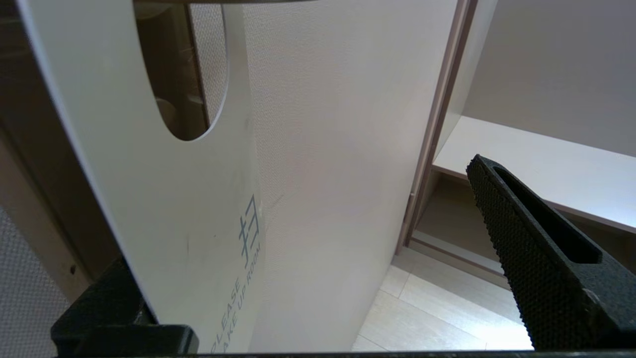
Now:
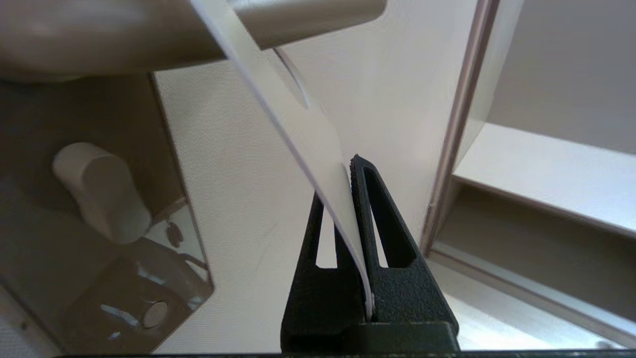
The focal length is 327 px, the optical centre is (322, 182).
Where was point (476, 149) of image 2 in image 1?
[453, 140]
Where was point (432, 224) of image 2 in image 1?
[412, 213]
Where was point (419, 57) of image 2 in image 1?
[409, 45]
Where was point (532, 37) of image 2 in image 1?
[505, 32]
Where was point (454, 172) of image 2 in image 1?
[433, 162]
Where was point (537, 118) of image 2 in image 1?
[509, 111]
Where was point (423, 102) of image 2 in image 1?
[410, 91]
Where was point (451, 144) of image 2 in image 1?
[431, 135]
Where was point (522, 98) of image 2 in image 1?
[495, 91]
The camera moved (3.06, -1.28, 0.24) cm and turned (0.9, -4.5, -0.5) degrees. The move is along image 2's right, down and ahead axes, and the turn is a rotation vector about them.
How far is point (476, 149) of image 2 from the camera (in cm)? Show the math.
In image 1: (453, 140)
Lens distortion: small
Corrected for the turn = (453, 140) rotated by (-0.9, 4.5, 0.5) degrees = (484, 145)
Parallax in x = 484 - 476 = 8 px, too small to triangulate
Estimated depth ≈ 115.9 cm
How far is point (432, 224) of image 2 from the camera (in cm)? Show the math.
In image 1: (412, 213)
Lens distortion: small
Corrected for the turn = (412, 213) rotated by (-0.9, 4.5, 0.5) degrees = (440, 220)
Parallax in x = 440 - 432 = 8 px, too small to triangulate
Estimated depth ≈ 112.0 cm
